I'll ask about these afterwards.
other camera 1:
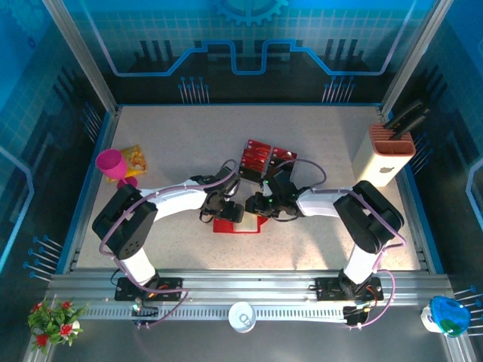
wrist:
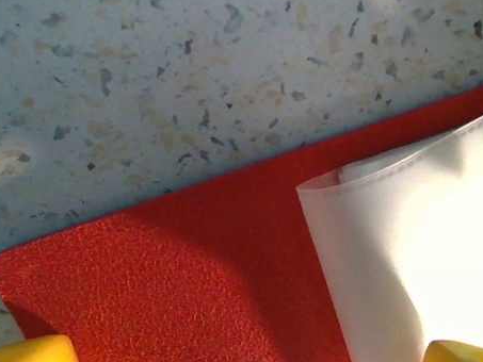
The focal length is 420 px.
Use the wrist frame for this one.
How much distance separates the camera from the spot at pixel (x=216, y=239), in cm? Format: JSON {"answer_cm": 8.9}
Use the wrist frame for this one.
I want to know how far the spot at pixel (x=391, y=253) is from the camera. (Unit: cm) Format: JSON {"answer_cm": 8.3}
